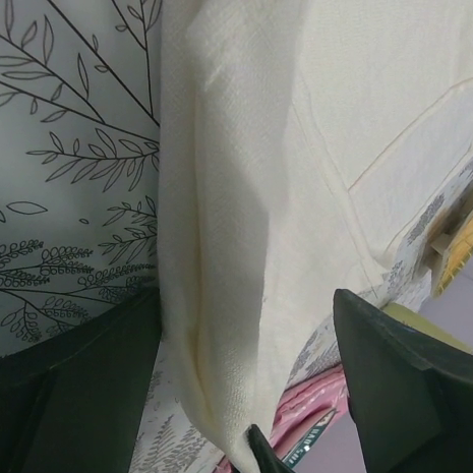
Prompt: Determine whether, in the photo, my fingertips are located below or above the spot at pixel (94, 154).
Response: below

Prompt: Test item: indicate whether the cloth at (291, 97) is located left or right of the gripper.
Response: right

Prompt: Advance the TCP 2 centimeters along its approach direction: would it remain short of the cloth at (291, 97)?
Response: yes

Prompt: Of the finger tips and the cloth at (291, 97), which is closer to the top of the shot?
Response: the cloth at (291, 97)

